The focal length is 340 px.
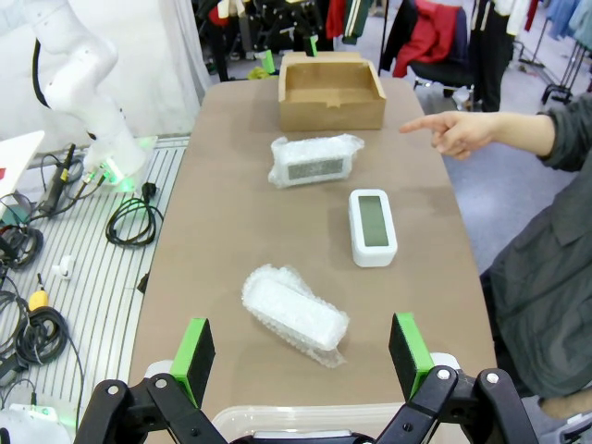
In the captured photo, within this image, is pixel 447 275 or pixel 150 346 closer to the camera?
pixel 150 346

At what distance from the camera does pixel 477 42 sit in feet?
6.000

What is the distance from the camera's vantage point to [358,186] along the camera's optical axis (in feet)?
2.214

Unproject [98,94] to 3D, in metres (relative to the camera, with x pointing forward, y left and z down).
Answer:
(0.696, 0.499, -0.337)

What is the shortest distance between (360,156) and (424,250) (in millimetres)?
259

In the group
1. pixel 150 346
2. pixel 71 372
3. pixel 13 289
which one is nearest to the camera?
pixel 150 346

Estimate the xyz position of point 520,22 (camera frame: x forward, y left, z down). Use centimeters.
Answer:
(153.6, -145.1, -134.3)

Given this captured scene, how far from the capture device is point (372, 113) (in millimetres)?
735

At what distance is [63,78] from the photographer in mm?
576

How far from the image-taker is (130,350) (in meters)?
0.625

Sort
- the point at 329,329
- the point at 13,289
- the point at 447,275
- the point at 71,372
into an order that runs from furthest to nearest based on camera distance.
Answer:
the point at 13,289 → the point at 71,372 → the point at 447,275 → the point at 329,329

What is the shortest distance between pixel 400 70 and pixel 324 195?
183.9cm

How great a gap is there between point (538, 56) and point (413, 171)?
157.68 inches

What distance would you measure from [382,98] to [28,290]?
41.04 inches

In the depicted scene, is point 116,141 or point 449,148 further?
point 116,141

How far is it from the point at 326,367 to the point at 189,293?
0.260 m

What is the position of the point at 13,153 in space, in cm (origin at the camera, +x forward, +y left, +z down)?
(91.2, 106.4, -28.5)

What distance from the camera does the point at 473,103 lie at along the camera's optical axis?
7.137ft

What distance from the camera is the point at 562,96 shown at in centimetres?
232.2

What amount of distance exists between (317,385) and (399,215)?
1.140ft

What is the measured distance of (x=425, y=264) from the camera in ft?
1.857

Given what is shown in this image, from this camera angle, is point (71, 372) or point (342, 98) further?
point (342, 98)

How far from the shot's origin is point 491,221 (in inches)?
66.67
